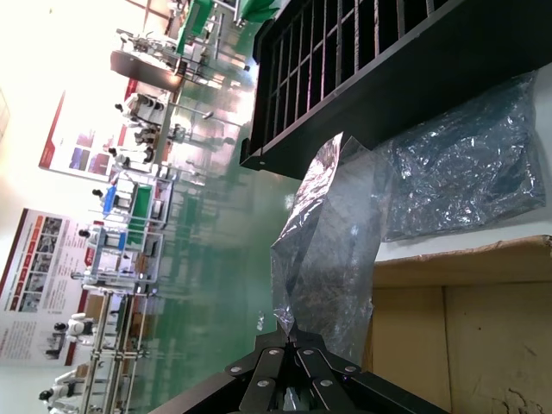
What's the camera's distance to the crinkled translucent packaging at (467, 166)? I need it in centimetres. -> 41.0 centimetres
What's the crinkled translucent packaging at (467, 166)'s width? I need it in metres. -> 0.170 metres
